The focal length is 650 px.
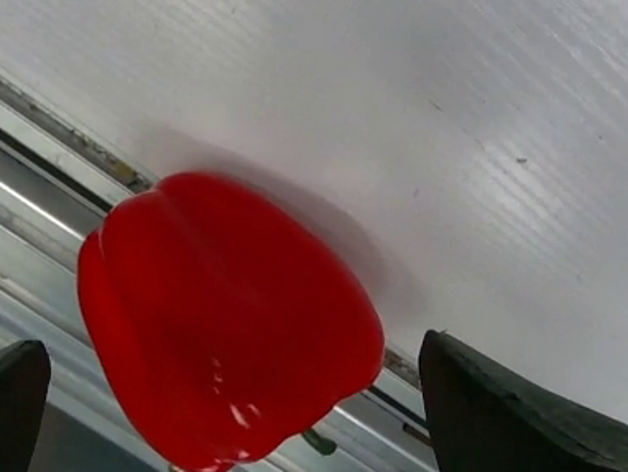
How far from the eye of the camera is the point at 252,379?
0.575 ft

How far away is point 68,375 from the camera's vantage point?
266mm

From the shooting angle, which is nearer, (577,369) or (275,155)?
(275,155)

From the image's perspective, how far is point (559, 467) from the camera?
8.4 centimetres

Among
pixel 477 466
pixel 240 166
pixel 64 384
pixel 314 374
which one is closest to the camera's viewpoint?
pixel 477 466

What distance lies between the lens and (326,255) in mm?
200

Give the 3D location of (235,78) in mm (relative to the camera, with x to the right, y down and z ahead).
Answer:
(-23, -47, 194)

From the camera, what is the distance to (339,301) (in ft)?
0.638

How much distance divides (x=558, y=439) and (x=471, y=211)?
122mm

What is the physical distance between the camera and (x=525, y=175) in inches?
7.71

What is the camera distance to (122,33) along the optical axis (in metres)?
0.192

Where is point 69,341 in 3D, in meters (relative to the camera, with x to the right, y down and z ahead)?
(-0.100, 0.043, 0.257)

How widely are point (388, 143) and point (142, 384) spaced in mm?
100

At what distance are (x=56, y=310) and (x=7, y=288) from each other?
0.071ft

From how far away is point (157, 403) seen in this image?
17.8cm

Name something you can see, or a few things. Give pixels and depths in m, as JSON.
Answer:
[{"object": "red bell pepper", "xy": [219, 319], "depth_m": 0.176}]

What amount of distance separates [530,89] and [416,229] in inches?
2.07

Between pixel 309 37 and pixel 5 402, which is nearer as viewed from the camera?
pixel 5 402
